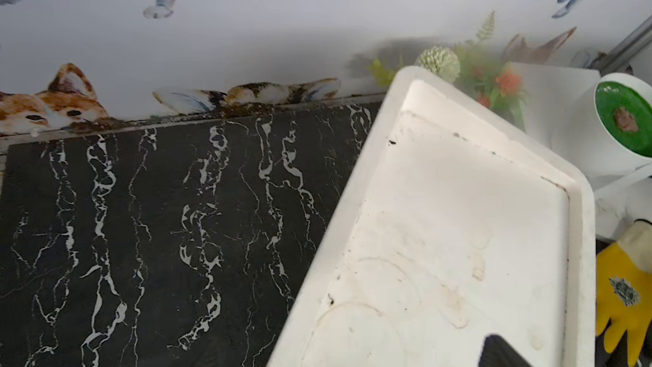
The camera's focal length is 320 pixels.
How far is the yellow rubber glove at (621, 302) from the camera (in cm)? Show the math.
Physical size ≈ 21.5 cm
Edge pixels: (607, 351), (645, 221)
Size in the image = sqrt((645 - 607)^2 + (351 - 221)^2) = 135 px
Depth = focal length * physical size / size in the image = 320 * 21.5 / 135 = 51.0 cm
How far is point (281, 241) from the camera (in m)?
0.46
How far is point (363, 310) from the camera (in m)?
0.21
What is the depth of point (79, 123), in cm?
47.9
